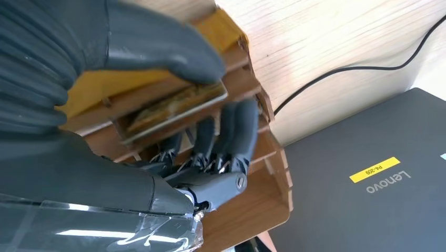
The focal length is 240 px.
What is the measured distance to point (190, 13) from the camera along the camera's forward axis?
0.210 metres
